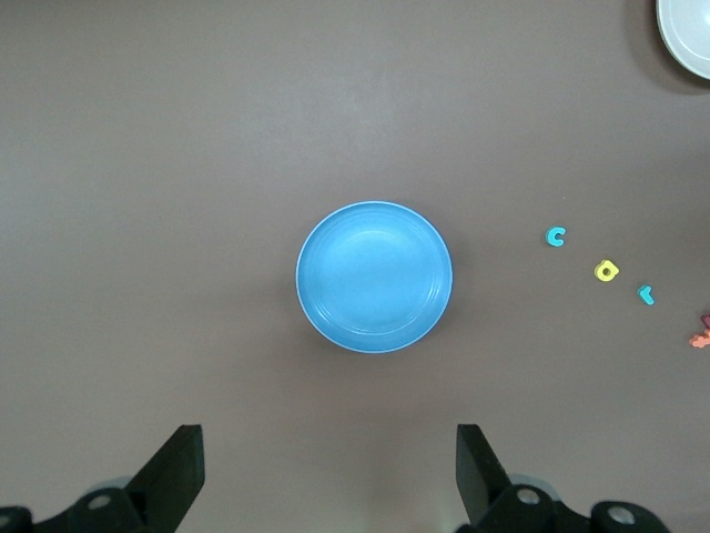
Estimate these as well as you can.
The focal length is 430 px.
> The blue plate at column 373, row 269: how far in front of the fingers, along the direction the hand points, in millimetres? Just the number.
397
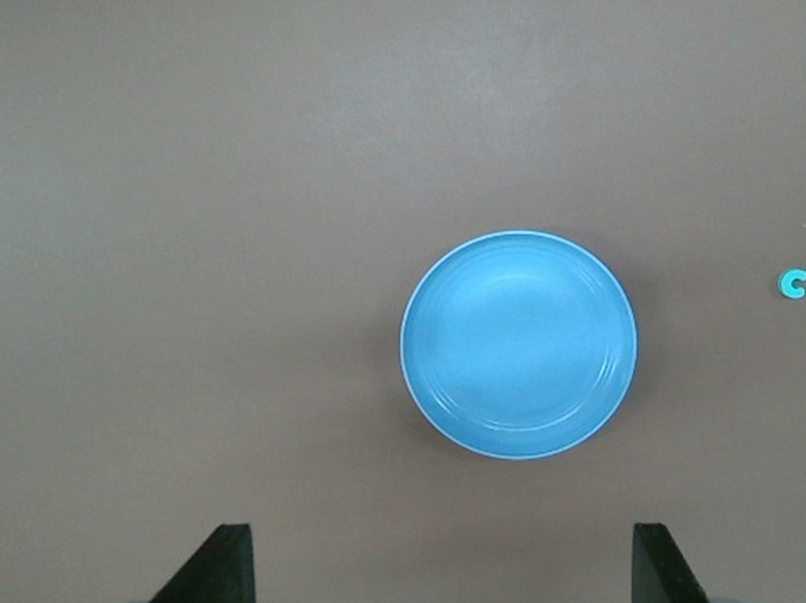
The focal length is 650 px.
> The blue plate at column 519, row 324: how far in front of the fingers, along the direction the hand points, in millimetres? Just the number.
389
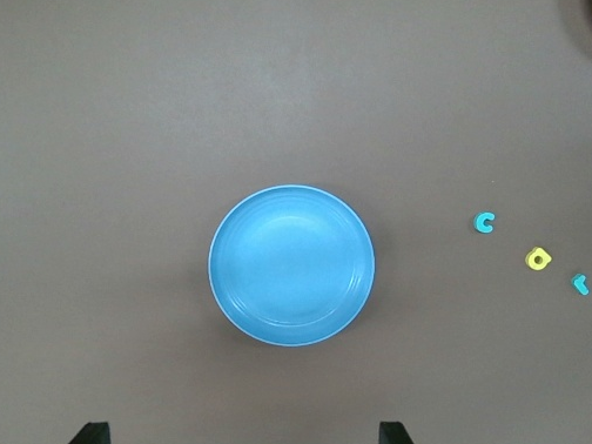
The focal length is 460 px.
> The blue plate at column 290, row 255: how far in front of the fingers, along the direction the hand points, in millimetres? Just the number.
395
